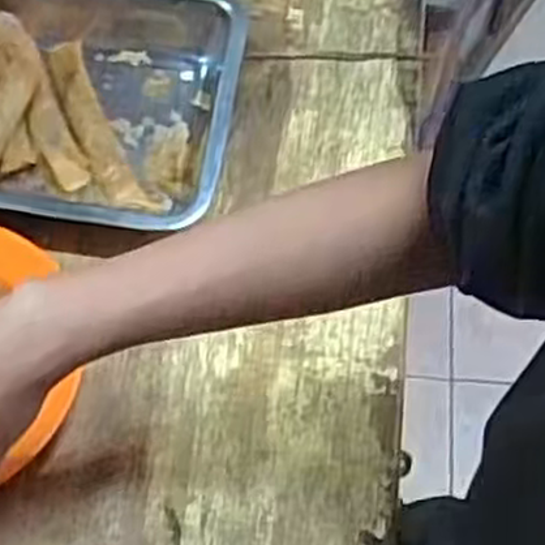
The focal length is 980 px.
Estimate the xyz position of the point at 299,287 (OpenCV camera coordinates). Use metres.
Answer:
(0.012, 0.007, 0.458)

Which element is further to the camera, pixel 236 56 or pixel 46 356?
pixel 236 56

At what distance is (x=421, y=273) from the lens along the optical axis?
1.529ft

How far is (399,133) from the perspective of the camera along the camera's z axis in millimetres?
772

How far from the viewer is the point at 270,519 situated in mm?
612

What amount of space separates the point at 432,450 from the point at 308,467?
2.620 ft

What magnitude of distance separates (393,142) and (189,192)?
0.532 ft

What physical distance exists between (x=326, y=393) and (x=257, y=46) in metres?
0.310

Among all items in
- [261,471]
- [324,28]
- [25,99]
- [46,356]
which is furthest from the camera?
[324,28]

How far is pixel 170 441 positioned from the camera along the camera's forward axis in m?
0.642

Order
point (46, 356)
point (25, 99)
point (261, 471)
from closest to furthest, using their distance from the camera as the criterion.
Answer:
point (46, 356)
point (261, 471)
point (25, 99)

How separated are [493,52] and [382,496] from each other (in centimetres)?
127.2

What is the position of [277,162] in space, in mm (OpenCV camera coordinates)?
(3, -83, 766)

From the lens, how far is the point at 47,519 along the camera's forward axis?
60.6 cm

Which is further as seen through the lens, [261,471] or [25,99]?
[25,99]

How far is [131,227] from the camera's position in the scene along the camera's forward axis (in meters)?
0.688

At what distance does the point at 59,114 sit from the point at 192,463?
0.293 metres

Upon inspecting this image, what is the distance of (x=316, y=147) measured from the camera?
0.768 meters

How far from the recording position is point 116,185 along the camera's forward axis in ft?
2.389

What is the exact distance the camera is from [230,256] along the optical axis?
446mm

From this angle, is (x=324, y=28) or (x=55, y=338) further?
(x=324, y=28)

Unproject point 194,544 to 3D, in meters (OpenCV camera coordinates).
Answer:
(-0.049, 0.171, 0.602)

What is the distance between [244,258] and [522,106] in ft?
0.441
